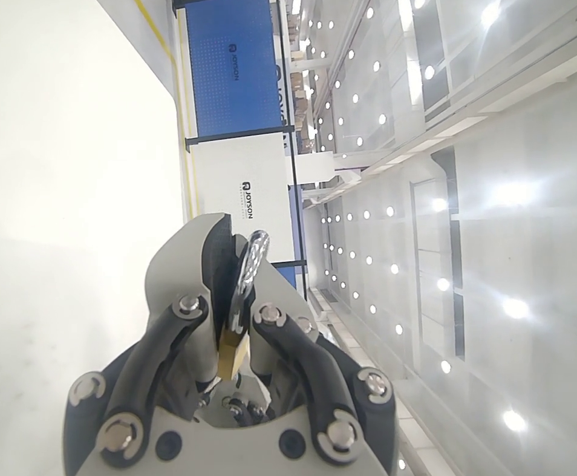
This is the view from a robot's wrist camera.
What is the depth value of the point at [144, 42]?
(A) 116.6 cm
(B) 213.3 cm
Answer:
B
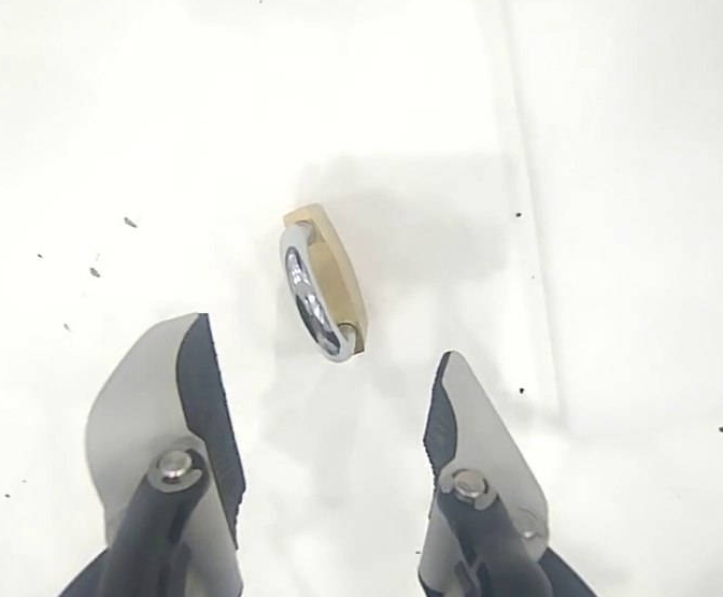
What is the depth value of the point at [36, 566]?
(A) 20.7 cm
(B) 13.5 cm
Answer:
A
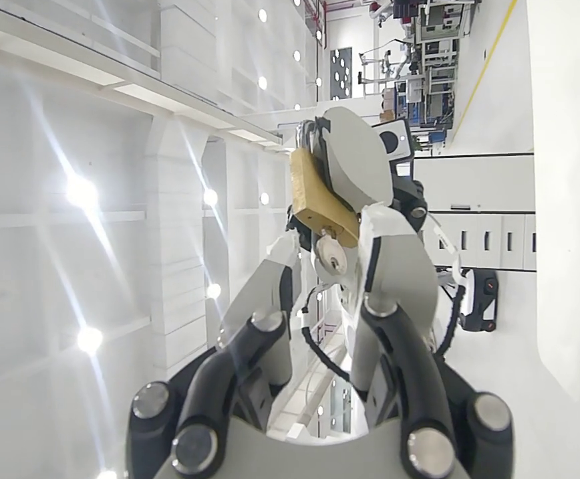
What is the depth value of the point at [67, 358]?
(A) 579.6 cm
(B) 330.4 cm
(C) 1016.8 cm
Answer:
B
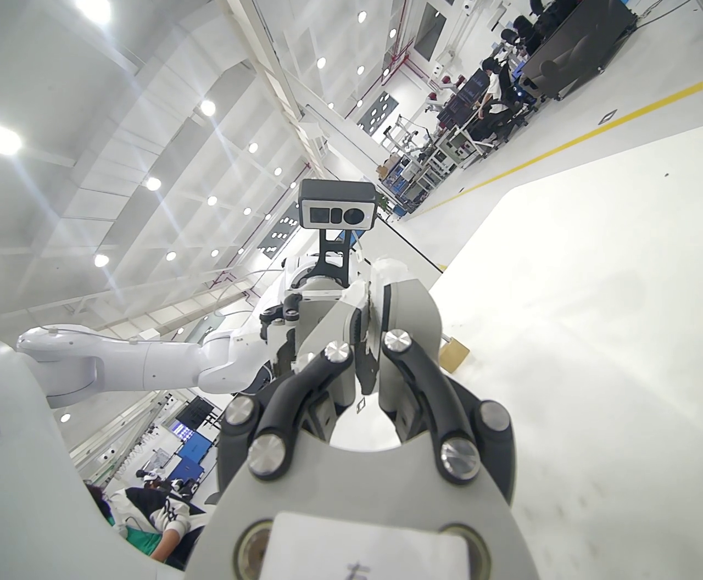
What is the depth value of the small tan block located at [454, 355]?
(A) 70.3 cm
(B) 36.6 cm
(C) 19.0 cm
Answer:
B
